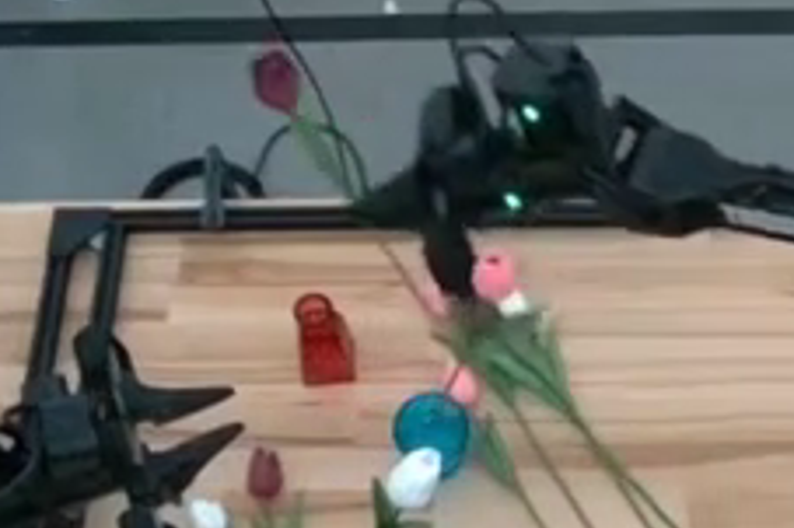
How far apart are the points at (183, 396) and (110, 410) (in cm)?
5.3
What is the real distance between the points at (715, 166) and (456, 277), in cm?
20.7
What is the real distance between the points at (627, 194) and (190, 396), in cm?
35.6
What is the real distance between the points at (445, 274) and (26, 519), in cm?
35.3
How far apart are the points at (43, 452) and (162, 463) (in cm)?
8.5
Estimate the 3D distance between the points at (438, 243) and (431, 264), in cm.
1.6
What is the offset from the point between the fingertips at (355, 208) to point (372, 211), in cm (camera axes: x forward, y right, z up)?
-1.0, 1.6, -0.4
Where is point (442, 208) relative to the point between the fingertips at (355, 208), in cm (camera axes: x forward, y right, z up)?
-3.9, 7.4, -0.6
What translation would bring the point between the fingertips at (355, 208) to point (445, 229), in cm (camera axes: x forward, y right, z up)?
-8.1, 7.9, -2.8
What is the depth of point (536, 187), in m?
0.863
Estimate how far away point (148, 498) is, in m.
0.795
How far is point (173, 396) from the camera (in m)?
0.824
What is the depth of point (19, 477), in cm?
79.3
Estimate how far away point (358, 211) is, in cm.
90.9
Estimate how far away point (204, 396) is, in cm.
82.9
